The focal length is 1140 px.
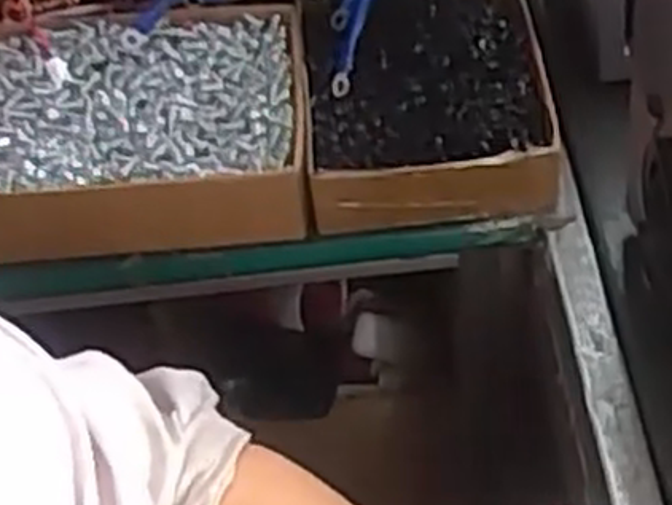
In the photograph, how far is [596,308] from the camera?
563 mm

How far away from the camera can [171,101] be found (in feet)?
2.103

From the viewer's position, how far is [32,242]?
2.008 ft

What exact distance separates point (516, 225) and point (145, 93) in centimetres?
21.9

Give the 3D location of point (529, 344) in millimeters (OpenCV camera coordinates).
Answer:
(171, 82, 1000)

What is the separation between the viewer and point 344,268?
64.4 cm

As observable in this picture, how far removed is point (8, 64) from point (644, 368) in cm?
39.3

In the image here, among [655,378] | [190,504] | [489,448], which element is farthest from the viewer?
[489,448]

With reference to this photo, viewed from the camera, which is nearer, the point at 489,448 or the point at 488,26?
the point at 488,26

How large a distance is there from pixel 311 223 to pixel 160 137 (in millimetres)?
97

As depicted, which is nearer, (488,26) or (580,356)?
(580,356)

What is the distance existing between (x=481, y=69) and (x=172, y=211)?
19.1cm

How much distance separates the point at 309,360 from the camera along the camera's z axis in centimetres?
106.8

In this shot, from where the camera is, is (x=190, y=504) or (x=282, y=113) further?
(x=282, y=113)

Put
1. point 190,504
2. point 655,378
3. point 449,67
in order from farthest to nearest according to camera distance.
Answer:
point 449,67
point 655,378
point 190,504

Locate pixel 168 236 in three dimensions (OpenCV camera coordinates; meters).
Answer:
(-0.088, -0.008, 0.608)

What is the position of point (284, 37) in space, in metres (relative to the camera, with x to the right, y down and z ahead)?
(-0.030, -0.124, 0.664)

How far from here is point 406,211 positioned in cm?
59.8

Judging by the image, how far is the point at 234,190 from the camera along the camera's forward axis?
1.923 ft

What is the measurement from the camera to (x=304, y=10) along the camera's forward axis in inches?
27.13

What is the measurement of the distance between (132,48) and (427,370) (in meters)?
0.476

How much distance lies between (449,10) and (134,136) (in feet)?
0.655

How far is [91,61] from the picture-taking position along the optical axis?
65.7 cm
